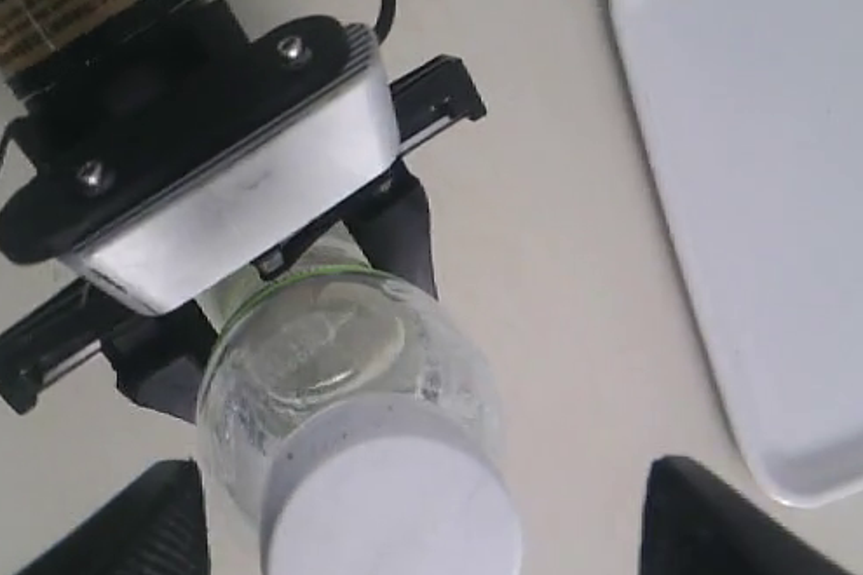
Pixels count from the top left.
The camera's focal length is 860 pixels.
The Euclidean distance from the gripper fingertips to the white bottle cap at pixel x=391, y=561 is 1.0 cm.
